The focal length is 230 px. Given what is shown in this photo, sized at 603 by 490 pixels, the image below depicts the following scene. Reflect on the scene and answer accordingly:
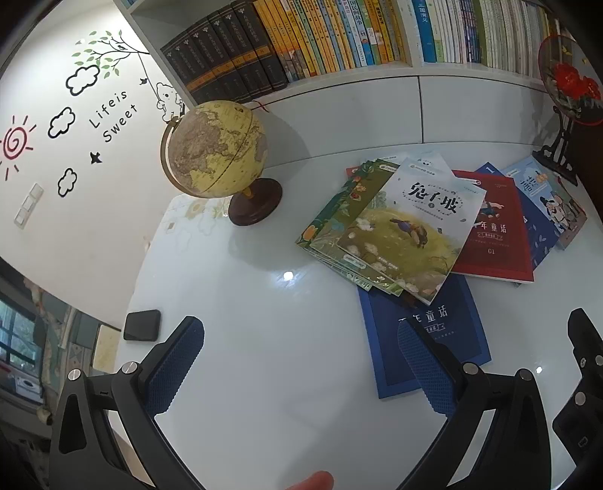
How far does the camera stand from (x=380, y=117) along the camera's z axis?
41.3 cm

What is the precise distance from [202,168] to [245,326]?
0.265 meters

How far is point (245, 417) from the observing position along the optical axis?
0.914 ft

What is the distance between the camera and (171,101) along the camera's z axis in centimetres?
142.9

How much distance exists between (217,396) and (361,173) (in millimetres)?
472

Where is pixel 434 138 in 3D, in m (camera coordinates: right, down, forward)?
(0.314, -0.262, 0.425)

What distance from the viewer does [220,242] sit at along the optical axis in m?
0.491

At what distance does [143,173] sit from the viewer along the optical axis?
130.3 centimetres

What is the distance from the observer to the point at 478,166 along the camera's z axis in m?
0.354

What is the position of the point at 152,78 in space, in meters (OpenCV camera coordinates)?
(-1.202, -1.425, 1.207)

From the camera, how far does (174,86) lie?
0.364 metres

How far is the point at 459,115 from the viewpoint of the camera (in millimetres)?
351

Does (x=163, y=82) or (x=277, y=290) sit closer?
(x=277, y=290)

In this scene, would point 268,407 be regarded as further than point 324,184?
No

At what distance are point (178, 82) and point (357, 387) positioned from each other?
65.9cm

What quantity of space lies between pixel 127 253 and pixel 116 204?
1.092ft

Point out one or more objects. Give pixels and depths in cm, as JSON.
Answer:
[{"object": "globe", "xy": [215, 151], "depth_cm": 31.3}, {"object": "black phone", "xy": [142, 325], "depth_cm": 44.0}]

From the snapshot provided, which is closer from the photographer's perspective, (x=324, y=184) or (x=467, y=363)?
(x=467, y=363)
